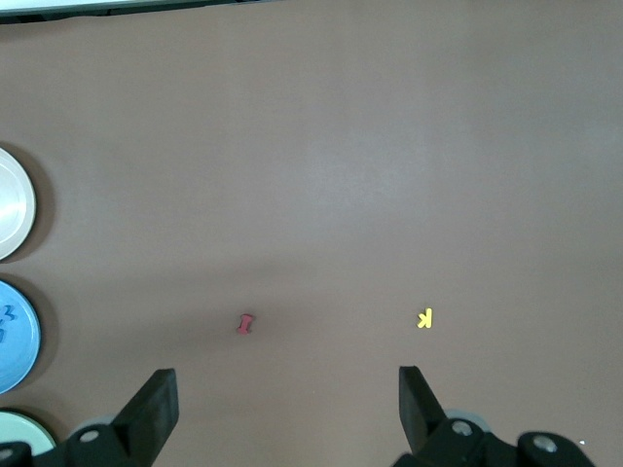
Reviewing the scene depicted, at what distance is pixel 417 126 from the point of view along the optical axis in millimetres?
618

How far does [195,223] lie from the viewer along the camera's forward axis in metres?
0.618

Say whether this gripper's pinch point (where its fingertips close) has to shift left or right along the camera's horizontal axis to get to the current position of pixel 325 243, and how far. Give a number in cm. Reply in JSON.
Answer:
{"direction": "right", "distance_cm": 3.0}

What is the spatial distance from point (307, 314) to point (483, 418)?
360 millimetres

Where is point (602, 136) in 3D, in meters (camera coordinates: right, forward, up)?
(0.485, 0.628, 0.166)

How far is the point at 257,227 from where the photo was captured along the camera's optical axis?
2.038ft

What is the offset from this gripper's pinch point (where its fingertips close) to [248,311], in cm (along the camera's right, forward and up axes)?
(-9.8, 46.5, -6.9)

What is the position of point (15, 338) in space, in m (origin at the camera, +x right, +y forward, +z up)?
(-0.489, 0.611, -0.169)

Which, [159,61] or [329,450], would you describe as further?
[329,450]

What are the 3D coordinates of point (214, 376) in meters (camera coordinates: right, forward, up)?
(-0.168, 0.635, -0.239)

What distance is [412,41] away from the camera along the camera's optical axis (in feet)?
1.997

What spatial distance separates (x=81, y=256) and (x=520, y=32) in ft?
2.660

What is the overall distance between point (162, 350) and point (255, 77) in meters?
0.478

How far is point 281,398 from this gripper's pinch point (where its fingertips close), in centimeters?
52.6

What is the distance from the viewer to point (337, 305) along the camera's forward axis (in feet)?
2.078

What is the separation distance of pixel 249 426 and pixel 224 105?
54.0 cm

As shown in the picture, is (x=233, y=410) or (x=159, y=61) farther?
(x=233, y=410)

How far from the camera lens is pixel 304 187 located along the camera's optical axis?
619 millimetres

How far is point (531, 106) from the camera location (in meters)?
0.621

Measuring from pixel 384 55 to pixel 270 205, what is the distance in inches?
12.06

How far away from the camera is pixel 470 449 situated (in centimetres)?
9.5

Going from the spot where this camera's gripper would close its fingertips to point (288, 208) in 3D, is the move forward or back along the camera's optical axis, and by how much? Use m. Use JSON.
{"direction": "forward", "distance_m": 0.457}

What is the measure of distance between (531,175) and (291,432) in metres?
0.598

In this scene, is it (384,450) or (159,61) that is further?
(384,450)

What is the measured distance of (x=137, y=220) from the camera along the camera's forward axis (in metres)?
0.615
